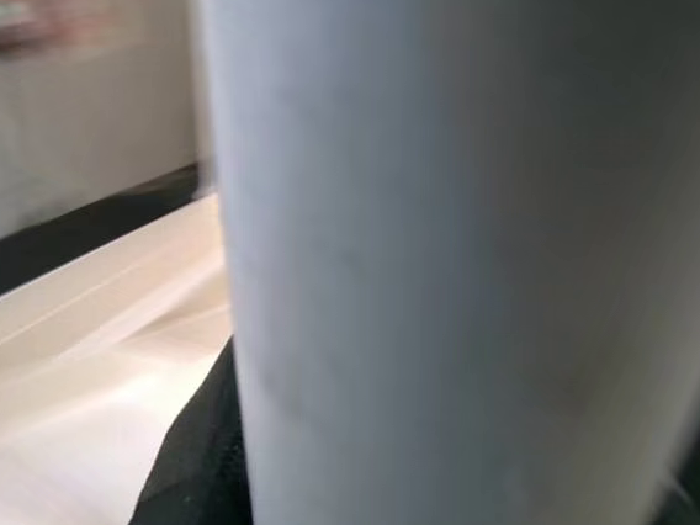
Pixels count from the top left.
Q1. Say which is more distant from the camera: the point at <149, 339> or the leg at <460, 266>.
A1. The point at <149, 339> is more distant.

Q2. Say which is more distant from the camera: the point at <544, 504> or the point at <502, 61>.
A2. The point at <544, 504> is more distant.

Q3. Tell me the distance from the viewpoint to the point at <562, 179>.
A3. It's roughly 5.0 cm from the lens.

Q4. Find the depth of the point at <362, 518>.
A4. The depth is 6.8 cm.

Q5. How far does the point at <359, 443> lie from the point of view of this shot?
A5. 6.4 cm, roughly.

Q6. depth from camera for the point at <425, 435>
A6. Looks like 6.2 cm.

